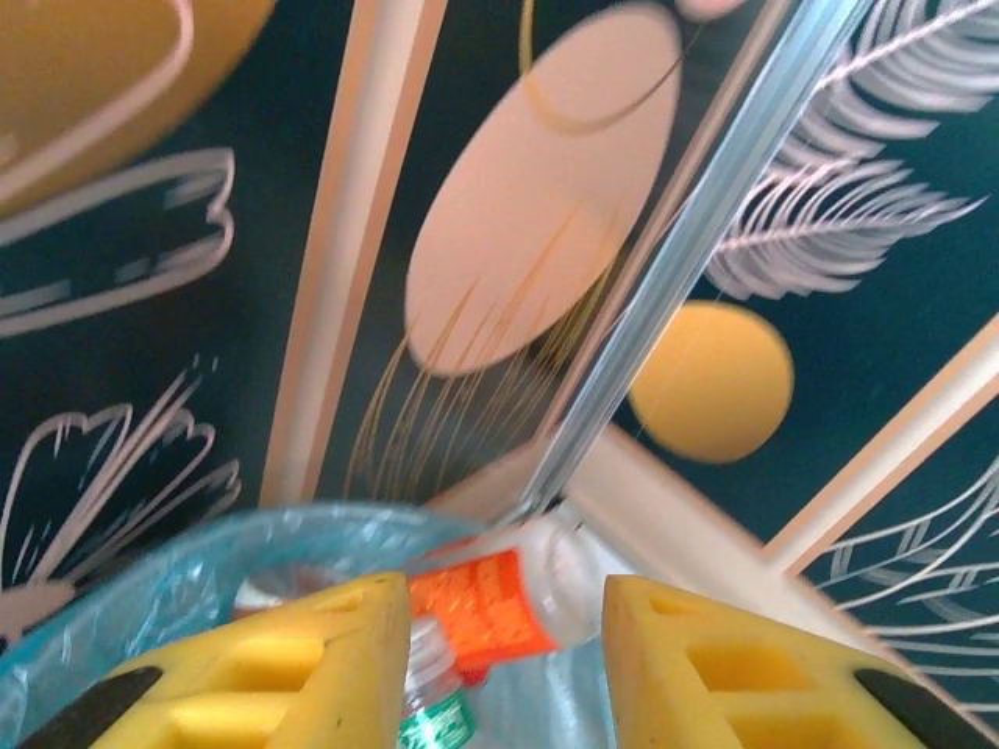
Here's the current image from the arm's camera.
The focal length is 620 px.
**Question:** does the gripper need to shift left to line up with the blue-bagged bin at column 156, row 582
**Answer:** Yes

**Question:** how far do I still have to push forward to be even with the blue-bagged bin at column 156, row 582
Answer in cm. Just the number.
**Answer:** 11.7

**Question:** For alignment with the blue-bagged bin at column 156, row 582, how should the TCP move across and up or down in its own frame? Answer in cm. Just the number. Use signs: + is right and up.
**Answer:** (-14.1, -11.4)

